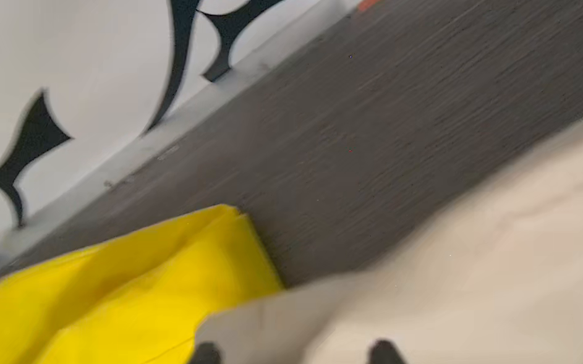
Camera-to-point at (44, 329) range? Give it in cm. about 29.6 cm
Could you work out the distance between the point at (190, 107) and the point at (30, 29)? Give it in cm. about 12.6 cm
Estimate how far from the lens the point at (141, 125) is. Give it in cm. about 34.1 cm
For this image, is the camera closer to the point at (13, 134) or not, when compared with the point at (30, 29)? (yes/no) no
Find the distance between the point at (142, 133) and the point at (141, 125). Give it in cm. about 0.7 cm
